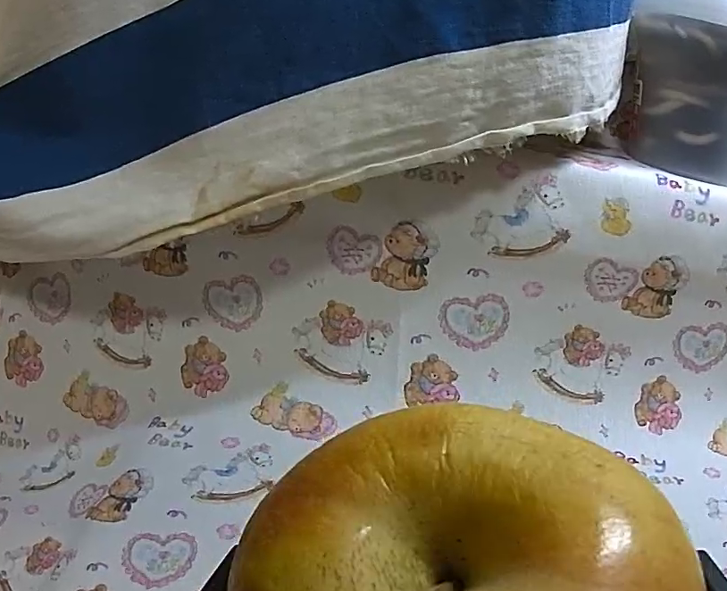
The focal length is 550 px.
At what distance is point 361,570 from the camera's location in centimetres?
6.6

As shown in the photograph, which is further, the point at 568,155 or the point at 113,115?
the point at 568,155

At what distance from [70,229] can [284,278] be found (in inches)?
4.60

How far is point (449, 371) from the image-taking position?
0.295 meters

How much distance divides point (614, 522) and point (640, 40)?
272mm

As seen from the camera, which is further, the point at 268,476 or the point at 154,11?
the point at 268,476

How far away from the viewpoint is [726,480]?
235 millimetres

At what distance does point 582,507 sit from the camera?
0.222ft

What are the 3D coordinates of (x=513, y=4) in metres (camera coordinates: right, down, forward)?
(0.054, -0.122, 0.196)

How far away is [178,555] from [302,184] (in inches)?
6.54

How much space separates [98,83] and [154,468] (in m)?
0.190

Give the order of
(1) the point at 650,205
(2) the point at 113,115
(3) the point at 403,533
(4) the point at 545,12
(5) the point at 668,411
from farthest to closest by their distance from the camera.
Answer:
1. (5) the point at 668,411
2. (1) the point at 650,205
3. (2) the point at 113,115
4. (4) the point at 545,12
5. (3) the point at 403,533

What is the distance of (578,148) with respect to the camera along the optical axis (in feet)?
0.877

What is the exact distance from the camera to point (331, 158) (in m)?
0.221

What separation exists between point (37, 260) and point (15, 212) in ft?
0.088

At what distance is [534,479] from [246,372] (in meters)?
0.254

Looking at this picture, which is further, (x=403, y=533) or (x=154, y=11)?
(x=154, y=11)

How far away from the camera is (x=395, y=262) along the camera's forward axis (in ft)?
0.916

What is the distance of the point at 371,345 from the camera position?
297mm

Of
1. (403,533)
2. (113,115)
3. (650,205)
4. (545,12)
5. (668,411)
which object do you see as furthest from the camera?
(668,411)

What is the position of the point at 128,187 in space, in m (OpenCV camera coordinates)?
(-0.105, -0.051, 0.227)

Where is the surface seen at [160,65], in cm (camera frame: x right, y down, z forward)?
(-9.1, -10.2, 21.4)

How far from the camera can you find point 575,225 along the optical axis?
253mm
